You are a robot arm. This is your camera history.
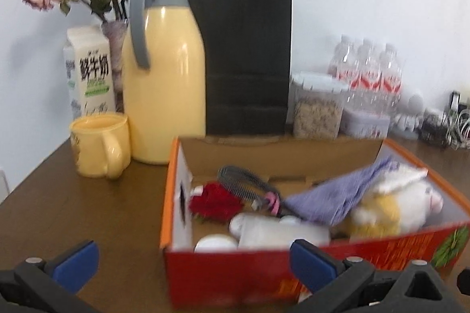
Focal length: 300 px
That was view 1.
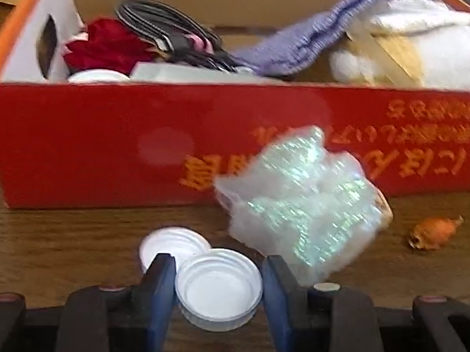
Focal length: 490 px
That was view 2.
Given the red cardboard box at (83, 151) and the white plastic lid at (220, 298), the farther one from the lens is the red cardboard box.
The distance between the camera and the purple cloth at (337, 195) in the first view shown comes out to 26.8 centimeters.
